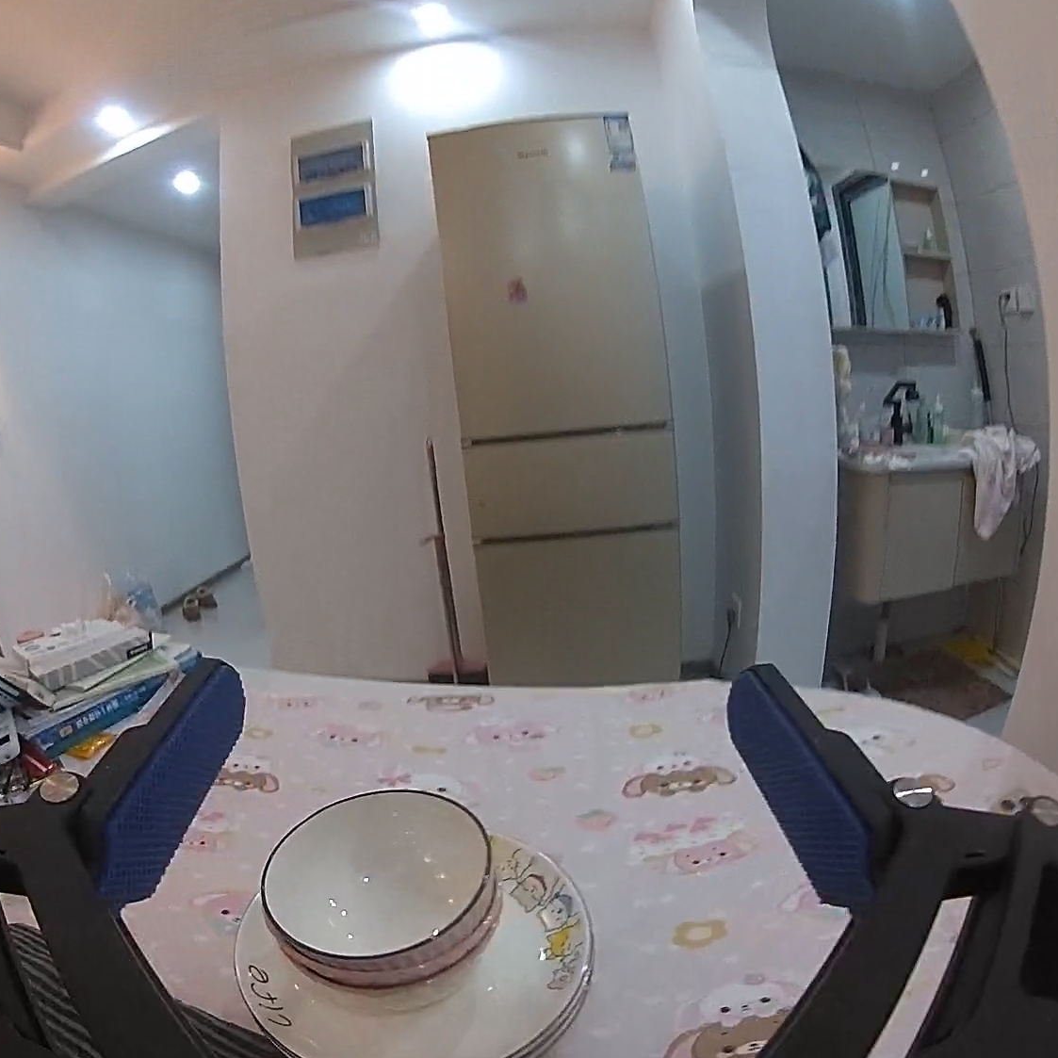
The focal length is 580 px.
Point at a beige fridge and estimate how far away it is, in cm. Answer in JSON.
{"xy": [548, 274], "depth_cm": 132.5}
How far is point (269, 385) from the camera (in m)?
1.968
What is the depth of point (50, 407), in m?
2.275
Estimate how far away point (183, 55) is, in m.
1.448
